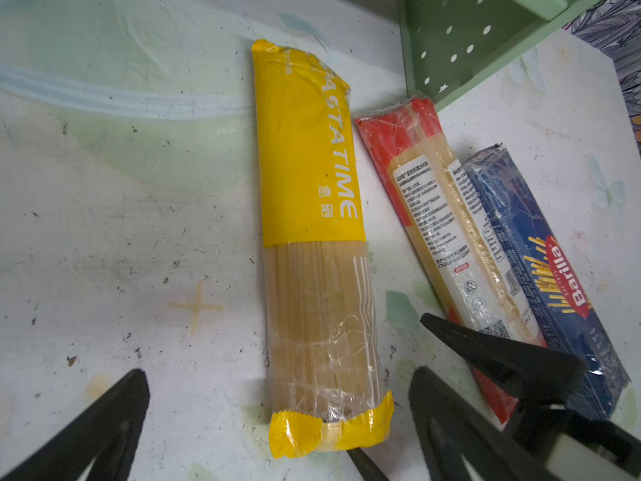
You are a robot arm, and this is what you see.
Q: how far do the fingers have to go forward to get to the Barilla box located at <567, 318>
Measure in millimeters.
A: 133mm
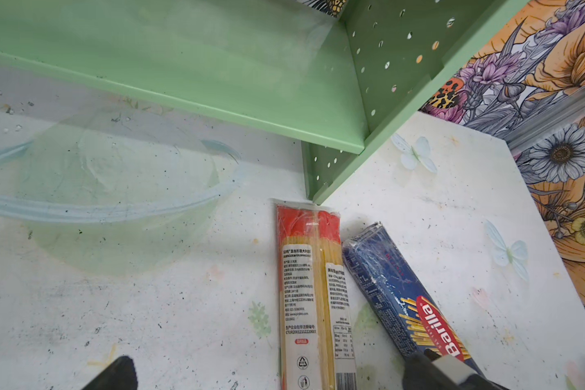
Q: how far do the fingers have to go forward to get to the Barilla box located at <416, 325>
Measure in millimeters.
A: 168mm
